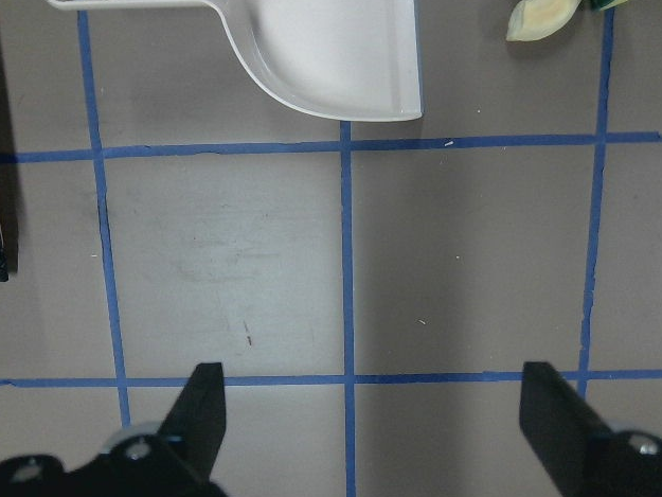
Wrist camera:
The depth of pixel (x=99, y=122) is 47cm.
The z-distance from the camera to the dustpan near (x=329, y=56) is 45cm.
Pixel (x=182, y=374) has a depth from the camera of 52cm.
